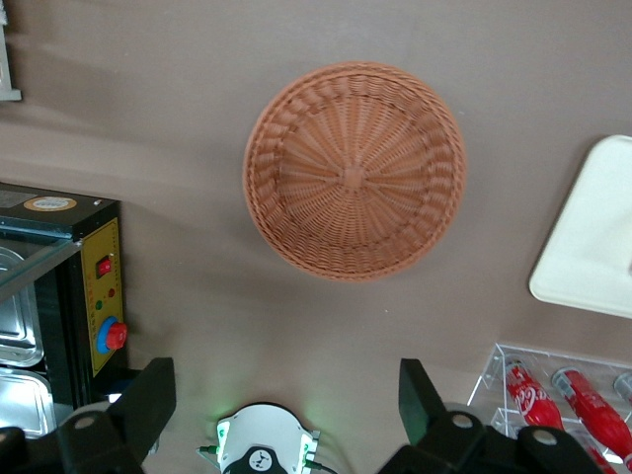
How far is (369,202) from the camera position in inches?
22.05

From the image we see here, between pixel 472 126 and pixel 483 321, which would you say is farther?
pixel 483 321

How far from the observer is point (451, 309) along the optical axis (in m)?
0.641

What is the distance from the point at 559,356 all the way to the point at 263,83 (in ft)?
2.190

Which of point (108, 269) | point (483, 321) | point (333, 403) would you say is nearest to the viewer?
point (108, 269)

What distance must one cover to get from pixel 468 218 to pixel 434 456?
0.539m

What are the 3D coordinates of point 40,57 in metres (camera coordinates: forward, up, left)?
(0.512, 0.247, 0.372)

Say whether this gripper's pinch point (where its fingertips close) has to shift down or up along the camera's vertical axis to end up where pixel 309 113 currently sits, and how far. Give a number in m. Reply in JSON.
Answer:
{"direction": "up", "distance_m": 0.226}

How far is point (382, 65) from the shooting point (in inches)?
17.81

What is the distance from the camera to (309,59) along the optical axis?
1.647 feet

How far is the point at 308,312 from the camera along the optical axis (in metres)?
0.651

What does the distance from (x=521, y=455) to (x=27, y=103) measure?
68.3cm

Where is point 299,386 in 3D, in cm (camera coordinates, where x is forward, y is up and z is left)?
(71.2, -26.9, 3.5)

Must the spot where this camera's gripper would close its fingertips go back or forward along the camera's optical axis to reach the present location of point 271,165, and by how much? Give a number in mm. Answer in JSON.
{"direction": "forward", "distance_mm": 371}

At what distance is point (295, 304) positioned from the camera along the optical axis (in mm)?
646

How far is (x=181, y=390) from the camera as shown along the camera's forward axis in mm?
725

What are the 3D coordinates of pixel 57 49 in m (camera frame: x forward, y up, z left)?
(0.507, 0.256, 0.347)

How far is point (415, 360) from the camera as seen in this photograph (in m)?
0.138

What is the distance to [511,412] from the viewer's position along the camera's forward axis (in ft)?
2.040

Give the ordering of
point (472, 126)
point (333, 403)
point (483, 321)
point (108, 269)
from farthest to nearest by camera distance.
point (333, 403) → point (483, 321) → point (108, 269) → point (472, 126)

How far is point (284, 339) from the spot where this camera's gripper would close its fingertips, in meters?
0.525

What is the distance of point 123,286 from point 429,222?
50.6 centimetres

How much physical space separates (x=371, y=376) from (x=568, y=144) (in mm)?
487

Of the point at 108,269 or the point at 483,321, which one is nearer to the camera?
the point at 108,269

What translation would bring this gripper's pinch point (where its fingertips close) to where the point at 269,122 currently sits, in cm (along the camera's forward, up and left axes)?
(31.9, 20.3, 5.0)

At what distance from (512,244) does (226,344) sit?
0.505m

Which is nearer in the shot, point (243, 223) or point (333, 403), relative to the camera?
point (243, 223)
